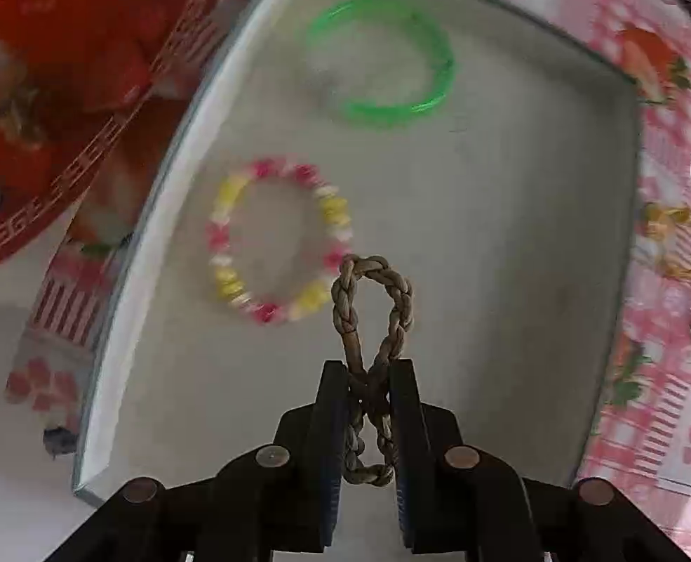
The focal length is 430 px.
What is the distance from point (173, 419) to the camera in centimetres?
17.9

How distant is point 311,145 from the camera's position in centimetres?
19.8

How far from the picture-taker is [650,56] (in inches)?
9.41

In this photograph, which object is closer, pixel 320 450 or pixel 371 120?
pixel 320 450

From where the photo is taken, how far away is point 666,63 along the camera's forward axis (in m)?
0.24

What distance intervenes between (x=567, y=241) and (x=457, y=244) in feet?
0.21

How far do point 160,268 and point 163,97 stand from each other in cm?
8.2

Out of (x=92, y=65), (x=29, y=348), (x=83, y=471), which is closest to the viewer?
(x=83, y=471)

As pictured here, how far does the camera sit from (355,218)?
19.6 centimetres

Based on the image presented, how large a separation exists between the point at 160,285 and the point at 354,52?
14.9 cm

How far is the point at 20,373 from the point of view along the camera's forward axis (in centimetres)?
16.7

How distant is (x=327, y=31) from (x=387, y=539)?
25.7 centimetres

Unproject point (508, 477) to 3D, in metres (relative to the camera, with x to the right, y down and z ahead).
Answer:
(0.028, 0.035, 0.067)

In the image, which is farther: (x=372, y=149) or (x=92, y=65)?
(x=92, y=65)

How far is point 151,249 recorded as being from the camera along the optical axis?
0.17m

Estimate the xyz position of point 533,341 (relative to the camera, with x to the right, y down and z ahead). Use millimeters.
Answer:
(93, 31, 200)

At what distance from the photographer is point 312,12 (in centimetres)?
20.6

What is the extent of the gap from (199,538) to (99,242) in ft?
0.55

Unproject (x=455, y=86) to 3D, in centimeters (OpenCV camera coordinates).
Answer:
(5.8, -10.3, 20.9)

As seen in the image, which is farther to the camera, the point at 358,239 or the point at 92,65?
the point at 92,65

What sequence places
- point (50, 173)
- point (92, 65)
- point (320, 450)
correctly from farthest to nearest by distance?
point (50, 173)
point (92, 65)
point (320, 450)

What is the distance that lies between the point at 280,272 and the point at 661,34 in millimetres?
356

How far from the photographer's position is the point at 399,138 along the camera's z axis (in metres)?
0.20
